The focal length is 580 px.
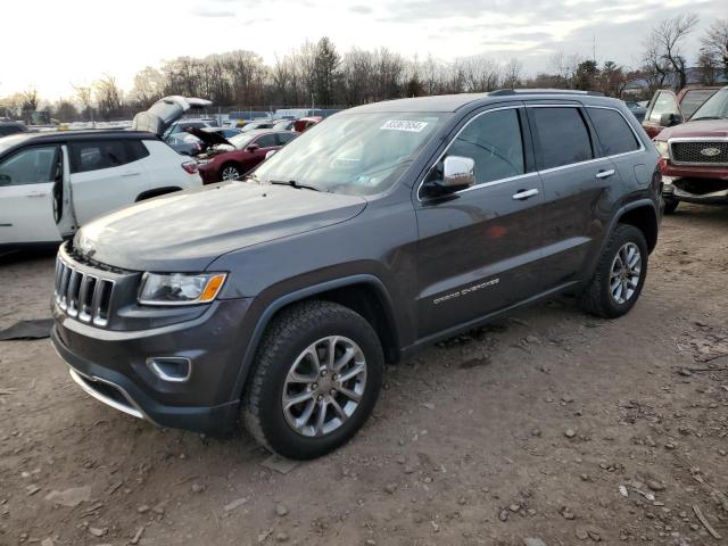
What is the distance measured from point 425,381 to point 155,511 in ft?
6.11

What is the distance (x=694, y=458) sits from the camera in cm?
300

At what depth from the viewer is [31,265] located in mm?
7039

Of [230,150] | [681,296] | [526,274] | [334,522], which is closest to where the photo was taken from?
[334,522]

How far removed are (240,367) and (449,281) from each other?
1.39m

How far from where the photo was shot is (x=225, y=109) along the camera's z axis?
59.5m

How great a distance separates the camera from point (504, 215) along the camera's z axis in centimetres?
367

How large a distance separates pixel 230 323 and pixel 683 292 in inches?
186

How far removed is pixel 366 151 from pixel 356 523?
85.6 inches

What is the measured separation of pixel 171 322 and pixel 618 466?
231 centimetres

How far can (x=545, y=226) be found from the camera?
13.1 ft

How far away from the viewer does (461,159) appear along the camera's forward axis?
3.23m

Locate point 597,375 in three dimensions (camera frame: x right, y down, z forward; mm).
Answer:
(1591, 701, 3930)

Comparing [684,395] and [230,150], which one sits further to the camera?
[230,150]

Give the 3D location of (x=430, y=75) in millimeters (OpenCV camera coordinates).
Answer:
(8020, -23785, 69562)

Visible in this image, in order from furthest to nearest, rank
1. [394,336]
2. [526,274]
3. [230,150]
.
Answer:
[230,150] → [526,274] → [394,336]

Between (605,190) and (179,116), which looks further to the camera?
(179,116)

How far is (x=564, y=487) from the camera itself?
2.80m

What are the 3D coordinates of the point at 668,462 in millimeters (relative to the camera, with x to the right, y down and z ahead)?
(1566, 975, 2971)

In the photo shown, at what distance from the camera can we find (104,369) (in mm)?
2666

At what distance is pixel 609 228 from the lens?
14.8ft

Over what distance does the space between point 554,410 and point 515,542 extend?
119cm

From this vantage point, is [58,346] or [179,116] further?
[179,116]
